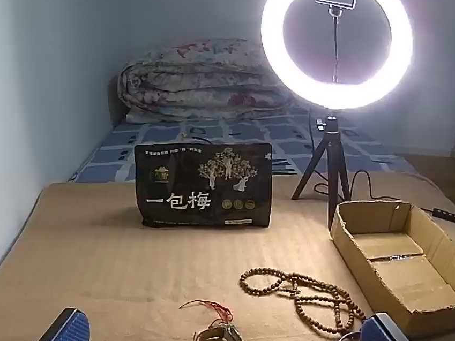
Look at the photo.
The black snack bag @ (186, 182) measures 14.2 cm across.
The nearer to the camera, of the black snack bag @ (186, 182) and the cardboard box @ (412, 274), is the cardboard box.
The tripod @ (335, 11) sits 43.7 cm from the camera.
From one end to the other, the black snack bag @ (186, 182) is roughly 23.5 cm.
